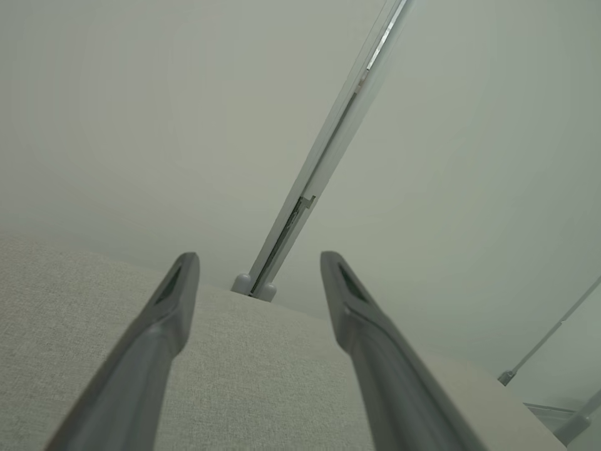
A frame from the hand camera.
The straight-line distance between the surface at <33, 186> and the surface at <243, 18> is 56 centimetres.
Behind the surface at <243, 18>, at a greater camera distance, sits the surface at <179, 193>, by 10 centimetres.
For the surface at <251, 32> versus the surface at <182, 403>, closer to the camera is the surface at <182, 403>.
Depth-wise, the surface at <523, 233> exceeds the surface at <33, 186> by 37 centimetres.
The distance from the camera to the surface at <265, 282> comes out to 83 centimetres.
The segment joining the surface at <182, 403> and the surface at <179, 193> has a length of 52 centimetres.
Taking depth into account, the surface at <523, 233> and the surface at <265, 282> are 78 centimetres apart.
